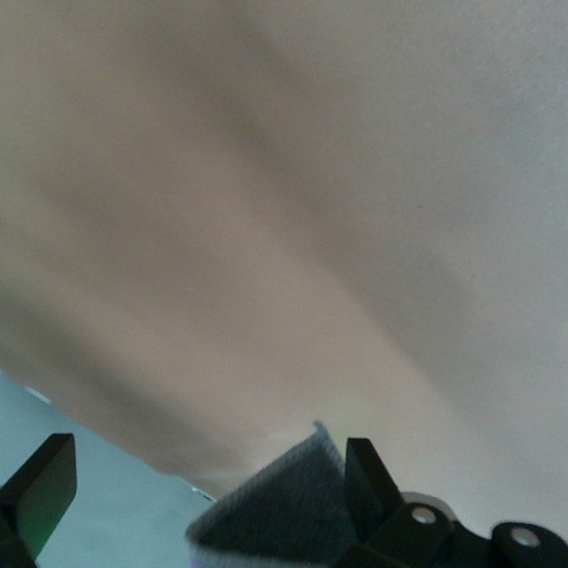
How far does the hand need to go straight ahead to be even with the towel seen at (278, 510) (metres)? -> around 0.085 m
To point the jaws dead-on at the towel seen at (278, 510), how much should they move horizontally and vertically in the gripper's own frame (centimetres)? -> 3.2 cm to the right, 6.9 cm down
